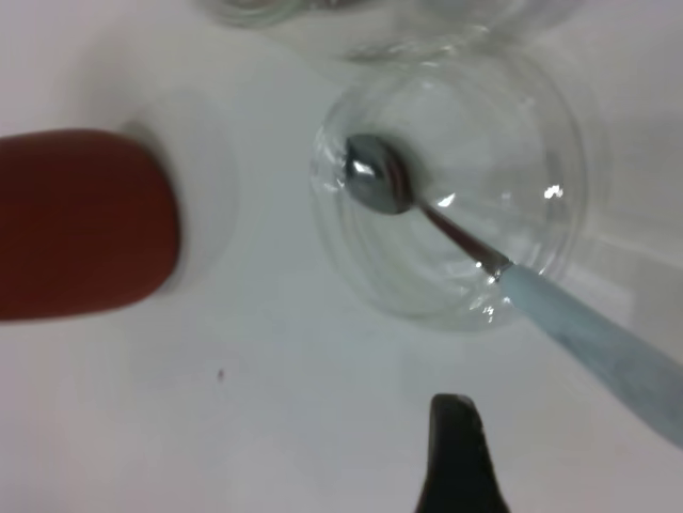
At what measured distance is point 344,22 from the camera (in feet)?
0.730

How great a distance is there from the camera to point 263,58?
0.846 ft

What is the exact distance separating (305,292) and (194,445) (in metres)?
0.143

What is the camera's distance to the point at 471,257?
0.670ft

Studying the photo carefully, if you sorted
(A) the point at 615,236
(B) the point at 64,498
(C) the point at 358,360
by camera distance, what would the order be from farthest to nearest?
(B) the point at 64,498, (C) the point at 358,360, (A) the point at 615,236

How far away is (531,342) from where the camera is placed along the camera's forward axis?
7.68 inches

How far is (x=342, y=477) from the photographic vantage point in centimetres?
27.3

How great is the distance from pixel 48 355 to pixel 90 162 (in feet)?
0.852

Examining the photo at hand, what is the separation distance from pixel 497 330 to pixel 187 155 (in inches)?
7.06

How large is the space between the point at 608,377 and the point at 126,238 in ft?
0.707

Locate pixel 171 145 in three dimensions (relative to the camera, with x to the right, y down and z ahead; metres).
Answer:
(-0.081, -0.058, 0.322)

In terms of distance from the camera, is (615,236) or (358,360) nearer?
(615,236)

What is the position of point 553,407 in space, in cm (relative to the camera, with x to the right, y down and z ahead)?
(6.5, 4.3, 19.5)

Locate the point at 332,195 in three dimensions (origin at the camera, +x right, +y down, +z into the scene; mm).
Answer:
(-2, -25, 244)

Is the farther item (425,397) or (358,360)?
(358,360)

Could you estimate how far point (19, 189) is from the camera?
275 millimetres

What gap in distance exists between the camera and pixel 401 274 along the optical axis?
0.227m

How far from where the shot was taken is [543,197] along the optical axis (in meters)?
0.182

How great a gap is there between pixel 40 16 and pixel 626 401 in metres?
0.399

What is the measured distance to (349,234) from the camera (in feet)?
0.794

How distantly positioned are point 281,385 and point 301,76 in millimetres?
134

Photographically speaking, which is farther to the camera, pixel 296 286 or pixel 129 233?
pixel 129 233

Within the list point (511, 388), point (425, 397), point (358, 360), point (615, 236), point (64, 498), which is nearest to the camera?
point (615, 236)
